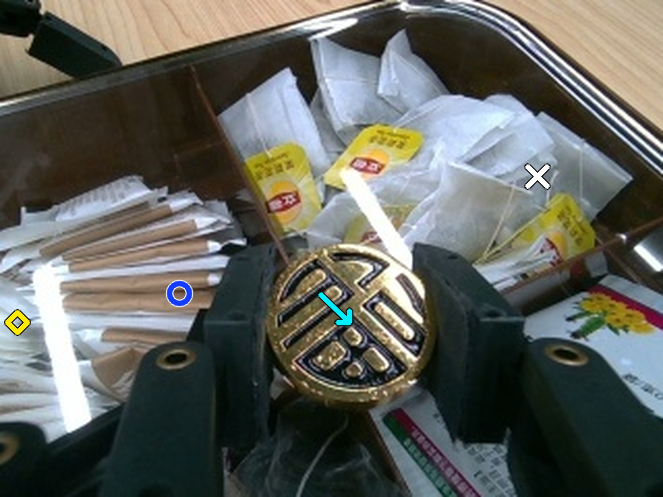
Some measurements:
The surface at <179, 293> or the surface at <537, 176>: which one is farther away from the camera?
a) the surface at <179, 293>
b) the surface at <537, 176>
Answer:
b)
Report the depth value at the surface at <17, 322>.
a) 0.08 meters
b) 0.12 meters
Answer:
b)
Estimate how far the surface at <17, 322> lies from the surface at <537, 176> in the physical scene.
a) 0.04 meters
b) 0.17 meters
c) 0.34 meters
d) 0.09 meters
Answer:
b)
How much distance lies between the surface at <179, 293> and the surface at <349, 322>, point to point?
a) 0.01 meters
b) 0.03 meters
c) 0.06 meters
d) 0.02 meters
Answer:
c)
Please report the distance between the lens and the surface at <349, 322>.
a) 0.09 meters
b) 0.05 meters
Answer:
a)
